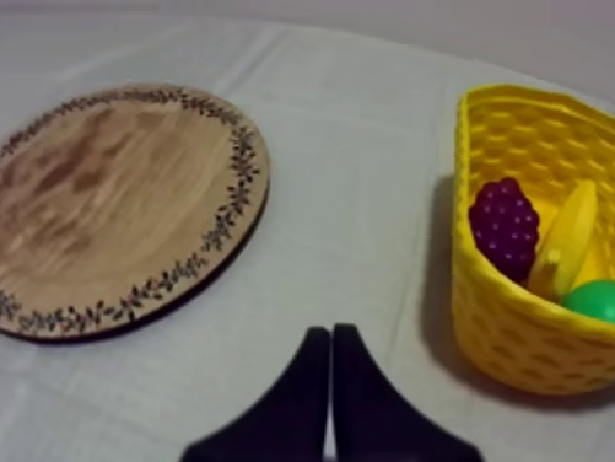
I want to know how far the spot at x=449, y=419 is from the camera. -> Approximately 26.1 cm.
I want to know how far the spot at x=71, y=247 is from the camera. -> Approximately 34.0 cm.
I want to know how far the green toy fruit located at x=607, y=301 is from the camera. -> Approximately 24.9 cm.
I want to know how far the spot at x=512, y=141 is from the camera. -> Approximately 35.8 cm.
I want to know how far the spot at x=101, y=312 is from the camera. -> Approximately 29.3 cm.
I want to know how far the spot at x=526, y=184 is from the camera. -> Approximately 38.2 cm.
